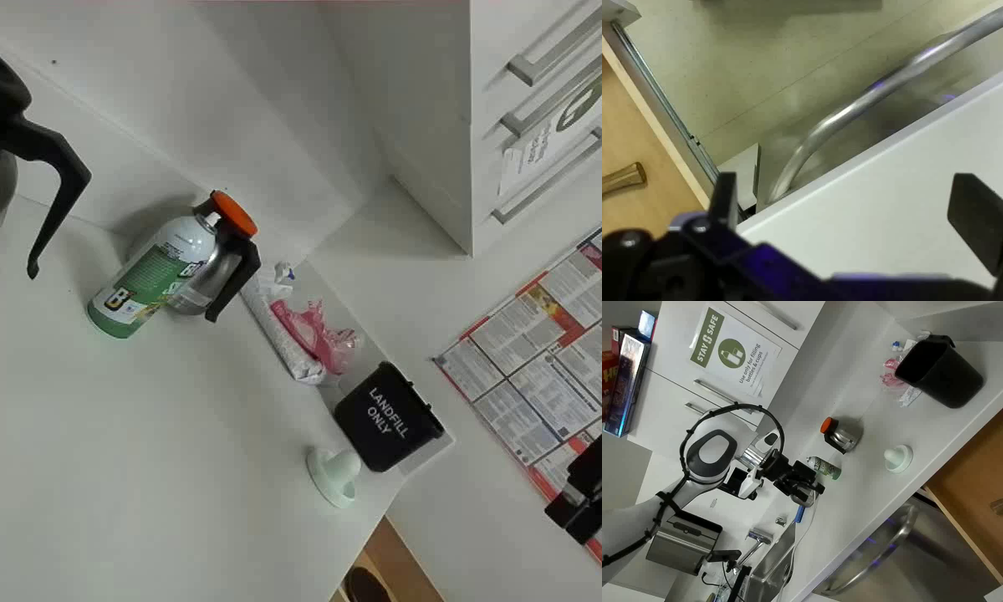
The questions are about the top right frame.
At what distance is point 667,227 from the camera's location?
0.58 metres

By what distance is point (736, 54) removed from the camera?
123.6 cm

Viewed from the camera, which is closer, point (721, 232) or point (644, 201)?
point (721, 232)

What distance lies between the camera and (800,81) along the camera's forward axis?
1277 mm

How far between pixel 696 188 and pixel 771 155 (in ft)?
2.78

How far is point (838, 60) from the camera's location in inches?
50.34

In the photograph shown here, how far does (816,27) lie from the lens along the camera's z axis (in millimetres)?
1248

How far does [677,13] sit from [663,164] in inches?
30.86

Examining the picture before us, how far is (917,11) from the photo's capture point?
4.189ft

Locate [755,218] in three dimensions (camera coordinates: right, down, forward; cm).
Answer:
(-5.3, 7.5, 44.0)

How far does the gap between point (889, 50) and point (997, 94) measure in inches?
34.98

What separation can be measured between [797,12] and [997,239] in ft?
3.91

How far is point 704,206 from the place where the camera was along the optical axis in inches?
18.83

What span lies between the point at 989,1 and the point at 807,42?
0.59m

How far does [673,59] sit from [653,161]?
74.3 cm

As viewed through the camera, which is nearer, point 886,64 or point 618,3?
point 618,3

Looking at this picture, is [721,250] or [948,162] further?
[948,162]

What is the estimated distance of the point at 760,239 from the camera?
0.43 m

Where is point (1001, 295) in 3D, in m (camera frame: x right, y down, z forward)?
(0.040, 0.029, 0.084)

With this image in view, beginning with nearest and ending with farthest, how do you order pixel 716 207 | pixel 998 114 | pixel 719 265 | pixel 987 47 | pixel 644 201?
1. pixel 719 265
2. pixel 716 207
3. pixel 998 114
4. pixel 644 201
5. pixel 987 47

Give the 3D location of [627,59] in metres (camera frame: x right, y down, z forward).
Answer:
(-0.214, -0.110, 0.464)

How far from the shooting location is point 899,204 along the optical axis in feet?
1.47

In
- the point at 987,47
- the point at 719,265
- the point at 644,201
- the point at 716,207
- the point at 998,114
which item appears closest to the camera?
the point at 719,265
